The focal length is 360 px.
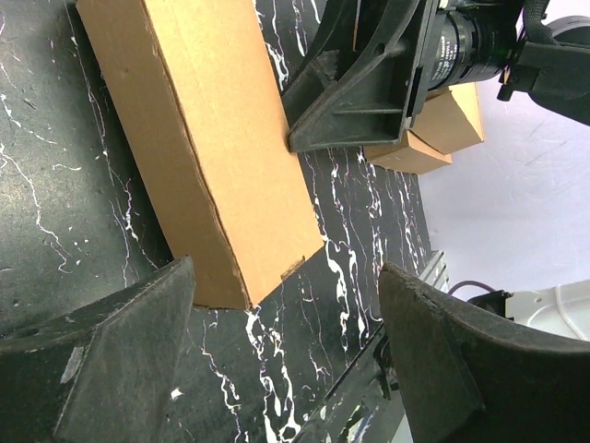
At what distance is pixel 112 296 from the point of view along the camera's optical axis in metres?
0.101

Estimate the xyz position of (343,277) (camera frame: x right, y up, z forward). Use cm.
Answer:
(6.0, -5.8, 39.2)

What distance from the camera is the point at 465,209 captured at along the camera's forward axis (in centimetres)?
69.2

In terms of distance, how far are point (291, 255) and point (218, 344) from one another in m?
0.078

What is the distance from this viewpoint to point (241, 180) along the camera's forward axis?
0.647 ft

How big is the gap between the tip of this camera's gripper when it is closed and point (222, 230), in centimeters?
4.8

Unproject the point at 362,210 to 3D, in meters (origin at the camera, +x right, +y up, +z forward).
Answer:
(0.094, 0.016, 0.456)

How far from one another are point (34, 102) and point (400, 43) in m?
0.207

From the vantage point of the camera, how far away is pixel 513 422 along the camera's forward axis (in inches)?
2.48

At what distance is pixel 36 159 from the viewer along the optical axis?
0.539ft

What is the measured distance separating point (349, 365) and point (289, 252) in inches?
8.35

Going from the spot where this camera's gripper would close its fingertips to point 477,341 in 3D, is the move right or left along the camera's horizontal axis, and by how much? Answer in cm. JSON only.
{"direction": "right", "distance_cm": 3.9}

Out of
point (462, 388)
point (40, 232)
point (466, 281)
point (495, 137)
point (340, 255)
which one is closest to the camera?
point (462, 388)

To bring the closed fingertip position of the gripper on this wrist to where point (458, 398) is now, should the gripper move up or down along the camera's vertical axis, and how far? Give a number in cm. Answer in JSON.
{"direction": "down", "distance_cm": 1.9}

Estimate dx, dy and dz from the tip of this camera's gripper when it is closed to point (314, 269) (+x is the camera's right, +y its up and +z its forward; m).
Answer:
(0.027, -0.025, 0.197)

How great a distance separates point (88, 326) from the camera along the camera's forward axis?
0.080 m

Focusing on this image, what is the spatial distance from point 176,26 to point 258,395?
24.0 centimetres

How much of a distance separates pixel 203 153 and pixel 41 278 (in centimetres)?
9.2

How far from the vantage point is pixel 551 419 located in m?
0.055

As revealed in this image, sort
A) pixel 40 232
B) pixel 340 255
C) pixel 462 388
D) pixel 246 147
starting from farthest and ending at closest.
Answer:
1. pixel 340 255
2. pixel 246 147
3. pixel 40 232
4. pixel 462 388

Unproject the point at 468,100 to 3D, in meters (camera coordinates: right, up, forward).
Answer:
(0.242, 0.166, 0.480)

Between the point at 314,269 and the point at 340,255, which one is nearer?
the point at 314,269

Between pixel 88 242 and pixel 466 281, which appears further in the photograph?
pixel 466 281

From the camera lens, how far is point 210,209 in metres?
0.180

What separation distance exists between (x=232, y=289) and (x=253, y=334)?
0.293 feet

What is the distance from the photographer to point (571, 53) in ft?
0.829

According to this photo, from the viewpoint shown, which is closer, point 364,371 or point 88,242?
point 88,242
